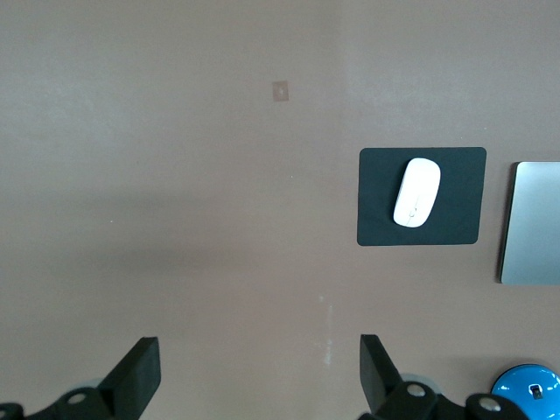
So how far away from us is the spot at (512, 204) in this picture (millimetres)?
560
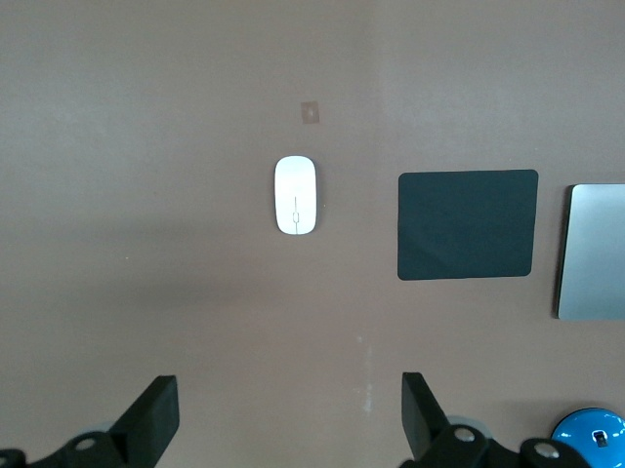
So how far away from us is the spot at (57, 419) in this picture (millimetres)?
619
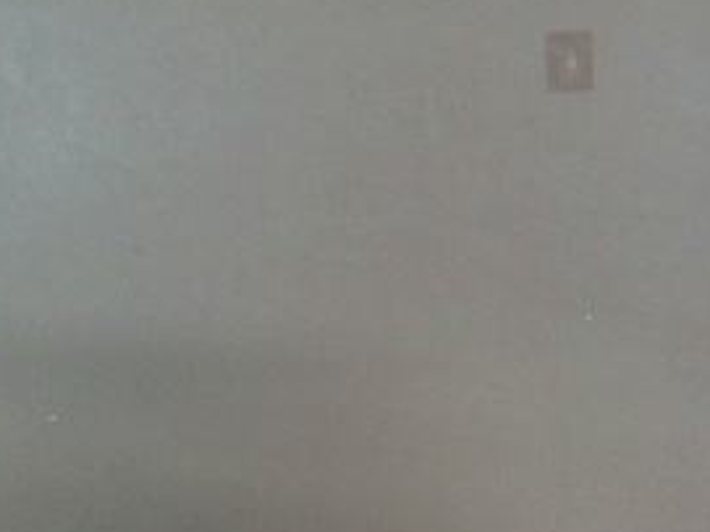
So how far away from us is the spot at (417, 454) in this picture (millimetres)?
560
